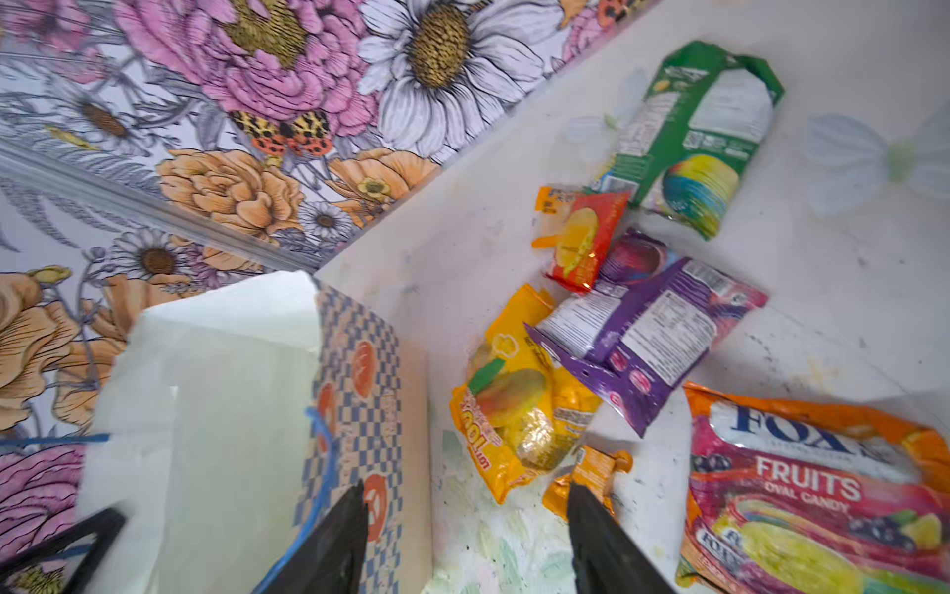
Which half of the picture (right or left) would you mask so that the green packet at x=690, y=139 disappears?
Right.
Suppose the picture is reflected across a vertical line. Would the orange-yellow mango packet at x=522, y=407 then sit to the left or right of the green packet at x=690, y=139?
Right.
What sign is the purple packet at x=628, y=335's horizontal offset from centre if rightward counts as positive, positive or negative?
Positive.
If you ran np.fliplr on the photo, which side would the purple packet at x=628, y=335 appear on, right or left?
Left.
